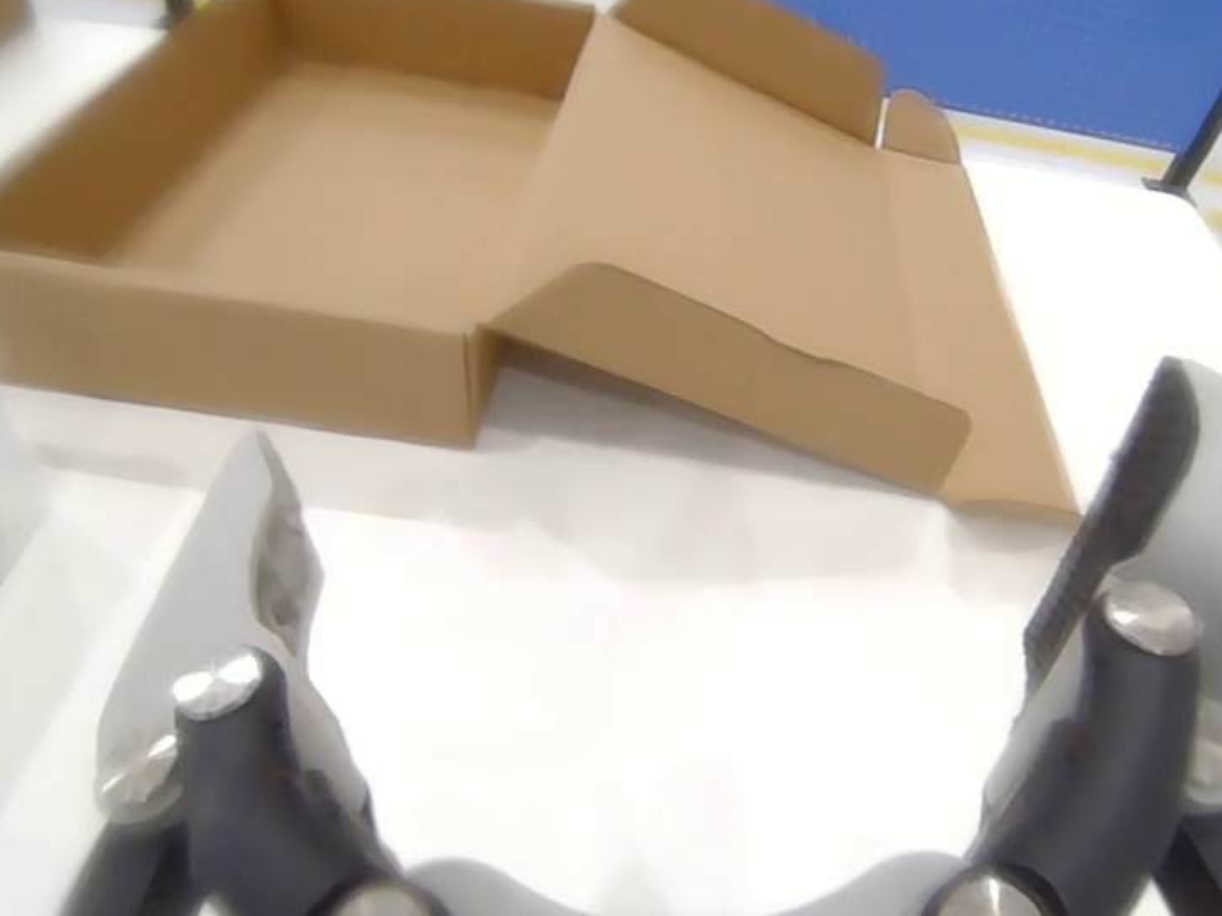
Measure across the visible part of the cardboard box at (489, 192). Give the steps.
Physical size ≈ 48.9 cm
Opposite edges: (53, 141), (988, 252)
Size in pixels = √((988 − 53)² + (252 − 141)²) = 942 px
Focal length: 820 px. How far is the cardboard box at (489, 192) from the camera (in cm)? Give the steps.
Depth = focal length × physical size ÷ size in pixels = 820 × 48.9 ÷ 942 = 42.6 cm
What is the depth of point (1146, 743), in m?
0.065
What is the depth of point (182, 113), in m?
0.438
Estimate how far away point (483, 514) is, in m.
0.322
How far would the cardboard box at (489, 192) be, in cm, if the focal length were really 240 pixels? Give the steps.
Depth = focal length × physical size ÷ size in pixels = 240 × 48.9 ÷ 942 = 12.5 cm
